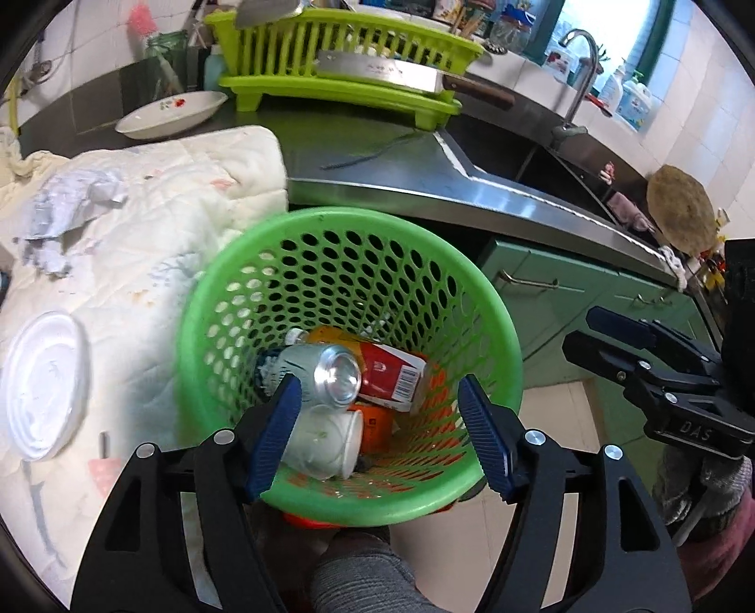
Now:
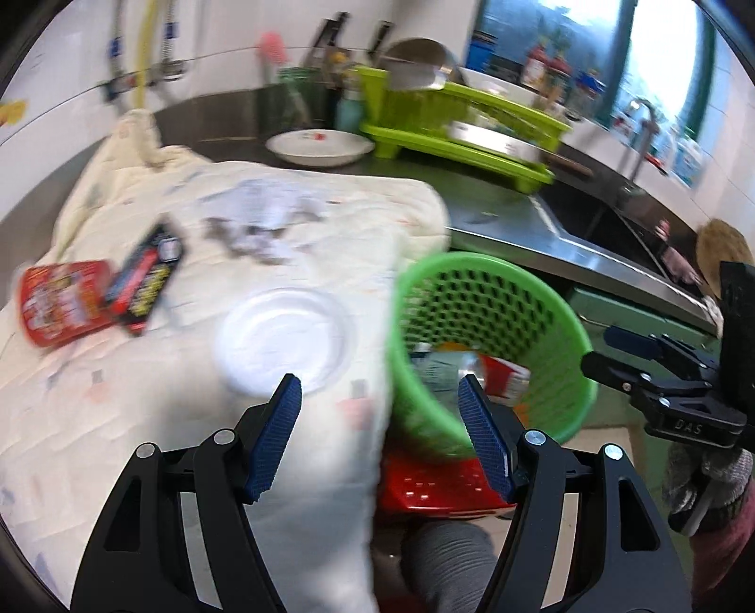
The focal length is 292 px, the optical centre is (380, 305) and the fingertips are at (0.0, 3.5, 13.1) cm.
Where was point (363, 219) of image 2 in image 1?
[165, 192]
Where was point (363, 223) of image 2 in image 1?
[162, 197]
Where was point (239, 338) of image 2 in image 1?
[20, 382]
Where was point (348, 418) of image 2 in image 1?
[100, 485]
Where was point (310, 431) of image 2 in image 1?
[63, 500]
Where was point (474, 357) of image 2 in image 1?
[338, 351]
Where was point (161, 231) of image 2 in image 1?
out of view
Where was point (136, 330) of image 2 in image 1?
out of view
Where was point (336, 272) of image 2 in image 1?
[108, 275]
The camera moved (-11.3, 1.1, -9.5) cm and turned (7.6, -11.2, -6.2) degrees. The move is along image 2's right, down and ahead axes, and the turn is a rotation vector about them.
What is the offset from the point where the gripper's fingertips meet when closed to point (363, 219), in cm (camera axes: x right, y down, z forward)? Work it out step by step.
Same point in image 1: (165, 192)
Lens distortion: too large to triangulate
Depth ≈ 32.0 cm
Right of the camera ≈ -1.9 cm
Down from the camera ≈ -9.6 cm
Offset = (right, down, depth) - fingertips = (-1.9, -9.6, 32.0) - (0.0, 3.5, 13.1) = (-1.9, -13.1, 18.9) cm
If I closed now, would that point be between the fingertips? no
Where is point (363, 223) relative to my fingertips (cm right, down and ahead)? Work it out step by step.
Same point in image 1: (162, 197)
Lens distortion: too large to triangulate
Depth ≈ 31.5 cm
Right of the camera ≈ -1.9 cm
Down from the camera ≈ -9.1 cm
Offset = (right, down, depth) - fingertips = (-1.9, -9.1, 31.5) - (0.0, 3.5, 13.1) = (-1.9, -12.6, 18.4) cm
If I closed now, would that point be between the fingertips? no
